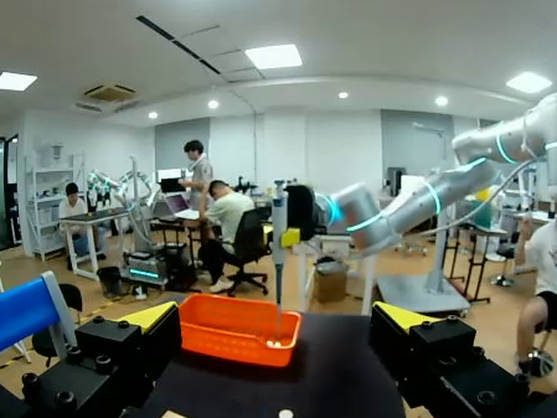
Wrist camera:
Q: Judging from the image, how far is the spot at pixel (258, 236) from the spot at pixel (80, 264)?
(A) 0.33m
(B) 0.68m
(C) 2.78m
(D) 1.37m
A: (C) 2.78m
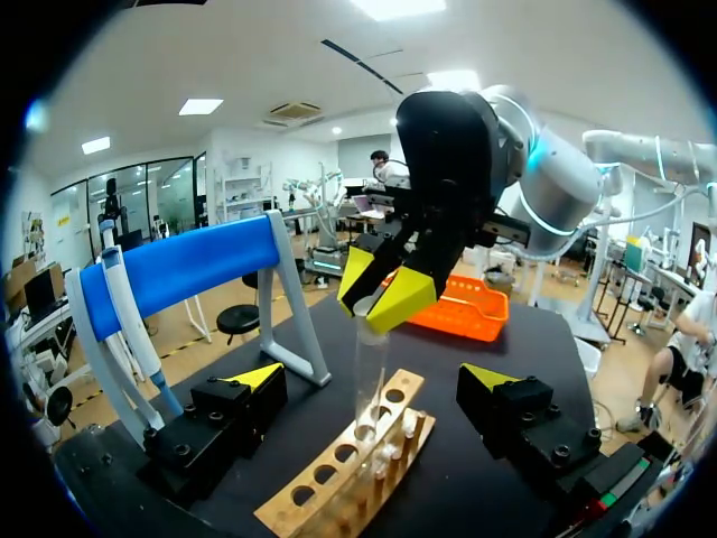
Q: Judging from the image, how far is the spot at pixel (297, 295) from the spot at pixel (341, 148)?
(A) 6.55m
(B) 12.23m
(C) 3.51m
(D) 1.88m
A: (A) 6.55m
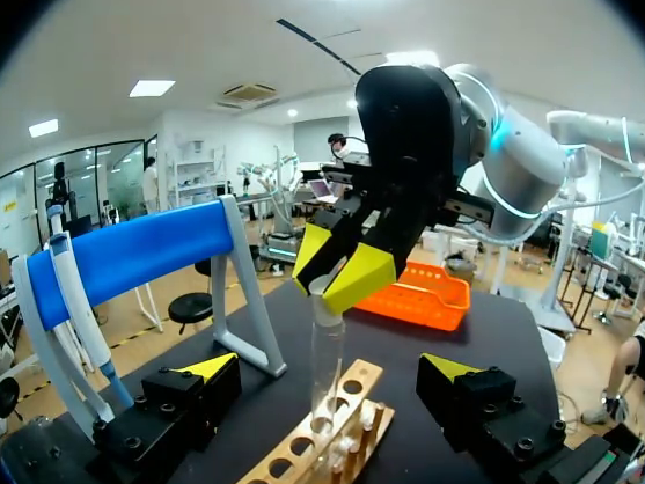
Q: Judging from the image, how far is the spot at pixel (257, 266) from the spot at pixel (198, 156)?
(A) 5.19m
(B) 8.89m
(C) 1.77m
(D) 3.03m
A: (D) 3.03m
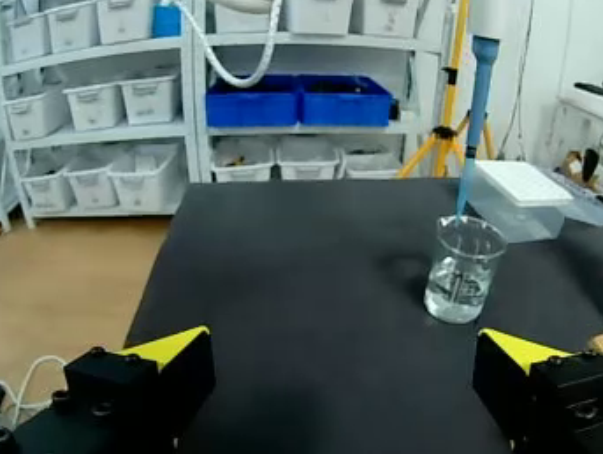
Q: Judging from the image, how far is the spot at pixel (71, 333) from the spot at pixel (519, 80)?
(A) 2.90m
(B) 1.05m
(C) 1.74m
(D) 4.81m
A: (A) 2.90m
